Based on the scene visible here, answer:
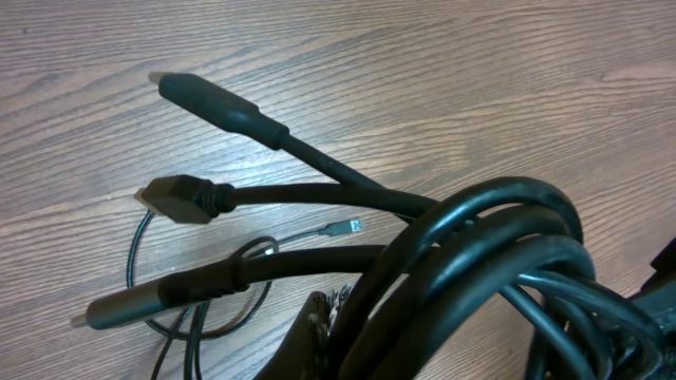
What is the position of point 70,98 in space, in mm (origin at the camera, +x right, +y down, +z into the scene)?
(-249, -85, 314)

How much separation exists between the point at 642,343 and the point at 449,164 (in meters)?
0.36

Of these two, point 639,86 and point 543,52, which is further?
point 639,86

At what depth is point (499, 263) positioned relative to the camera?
6.4cm

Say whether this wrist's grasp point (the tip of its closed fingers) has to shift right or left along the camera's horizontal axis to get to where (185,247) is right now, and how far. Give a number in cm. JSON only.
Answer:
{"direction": "left", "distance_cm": 14.9}

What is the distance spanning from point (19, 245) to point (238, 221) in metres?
0.18

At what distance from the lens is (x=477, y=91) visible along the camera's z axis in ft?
1.48

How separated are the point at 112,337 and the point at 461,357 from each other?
0.38 metres

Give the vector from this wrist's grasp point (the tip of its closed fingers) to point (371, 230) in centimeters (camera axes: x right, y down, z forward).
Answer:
(3.7, 1.2, 29.6)

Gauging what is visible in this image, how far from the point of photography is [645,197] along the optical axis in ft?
1.74

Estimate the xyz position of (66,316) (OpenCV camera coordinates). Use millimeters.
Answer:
(-241, 111, 300)

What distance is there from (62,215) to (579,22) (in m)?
0.71

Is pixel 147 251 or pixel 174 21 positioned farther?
pixel 174 21

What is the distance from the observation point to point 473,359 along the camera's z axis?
1.370ft

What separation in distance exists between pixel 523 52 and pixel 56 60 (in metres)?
0.55

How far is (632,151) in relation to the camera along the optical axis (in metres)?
0.53

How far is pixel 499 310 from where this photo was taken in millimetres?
434

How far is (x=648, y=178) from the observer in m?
0.54

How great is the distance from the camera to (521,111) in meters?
0.47

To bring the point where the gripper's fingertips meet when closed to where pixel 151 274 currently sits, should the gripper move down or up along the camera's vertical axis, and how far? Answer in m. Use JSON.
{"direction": "down", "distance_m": 0.046}

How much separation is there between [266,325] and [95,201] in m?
0.20

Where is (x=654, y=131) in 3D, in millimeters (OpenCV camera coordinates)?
(508, -95, 548)

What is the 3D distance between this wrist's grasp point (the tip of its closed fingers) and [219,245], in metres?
0.27

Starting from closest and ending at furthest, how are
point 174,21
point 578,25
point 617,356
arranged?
point 617,356 < point 174,21 < point 578,25

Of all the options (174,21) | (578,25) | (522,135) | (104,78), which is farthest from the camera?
(578,25)

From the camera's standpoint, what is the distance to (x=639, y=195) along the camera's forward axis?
1.726ft

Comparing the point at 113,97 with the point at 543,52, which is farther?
the point at 543,52
